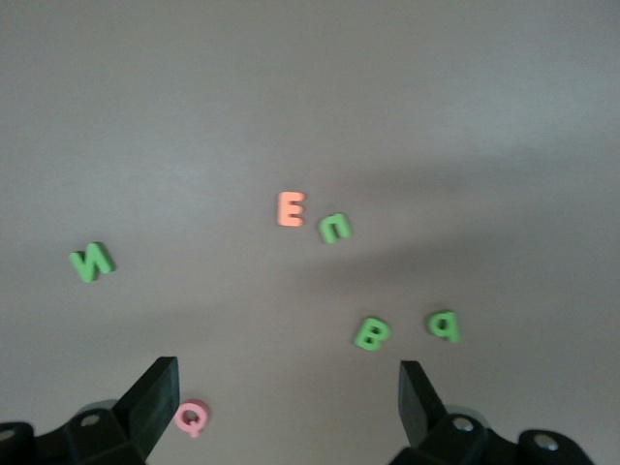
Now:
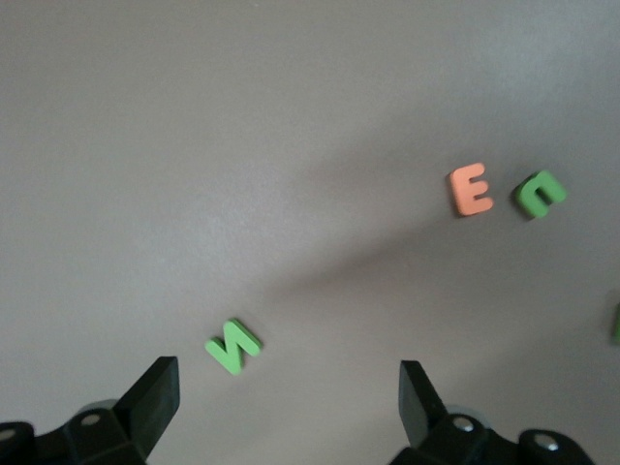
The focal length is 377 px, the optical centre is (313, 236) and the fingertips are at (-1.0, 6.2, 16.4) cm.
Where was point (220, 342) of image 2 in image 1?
[81, 256]
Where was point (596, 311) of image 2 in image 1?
[349, 318]
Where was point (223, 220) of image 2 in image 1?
[113, 168]
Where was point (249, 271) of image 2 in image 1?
[121, 212]
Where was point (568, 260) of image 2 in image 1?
[340, 279]
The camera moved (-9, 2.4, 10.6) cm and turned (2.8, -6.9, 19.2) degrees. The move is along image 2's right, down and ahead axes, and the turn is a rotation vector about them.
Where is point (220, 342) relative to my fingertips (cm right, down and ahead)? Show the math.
In image 1: (81, 256)
Lens distortion: small
Corrected for the turn = (81, 256) rotated by (-2.8, 6.9, -19.2) degrees = (158, 337)
Shift in x = 158 − 220 = -62 px
Pixels from centre = 158 − 313 = -155 px
Depth = (focal length × move right − pixels from centre × move ahead) ÷ shift = (377 × (-9) − (-155) × 10.6) ÷ (-62) = (-3393 − (-1643)) ÷ (-62) = -1750 ÷ (-62) = 28.2 cm
Right of the camera = (x − centre x) × depth ÷ focal length = (220 − 313) × 28.2 ÷ 377 = -7.0 cm
Down from the camera = (y − centre y) × depth ÷ focal length = (342 − 236) × 28.2 ÷ 377 = 7.9 cm
From the fingertips = (right, down, depth) − fingertips = (-7.0, 7.9, 28.2) − (-1.0, 6.2, 16.4) = (-6.0, 1.7, 11.8) cm
Between the fingers? no
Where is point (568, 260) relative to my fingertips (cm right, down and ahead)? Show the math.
In image 1: (340, 279)
Lens distortion: small
Corrected for the turn = (340, 279) rotated by (-2.8, 6.9, -19.2) degrees = (402, 279)
Shift in x = 402 − 568 = -166 px
Pixels from centre = 402 − 313 = 89 px
Depth = (focal length × move right − pixels from centre × move ahead) ÷ shift = (377 × (-9) − 89 × 10.6) ÷ (-166) = (-3393 − 943.4) ÷ (-166) = -4336.4 ÷ (-166) = 26.1 cm
Right of the camera ≈ 17.9 cm
Down from the camera ≈ 1.6 cm
From the fingertips = (right, down, depth) − fingertips = (17.9, 1.6, 26.1) − (-1.0, 6.2, 16.4) = (18.9, -4.6, 9.7) cm
Between the fingers? no
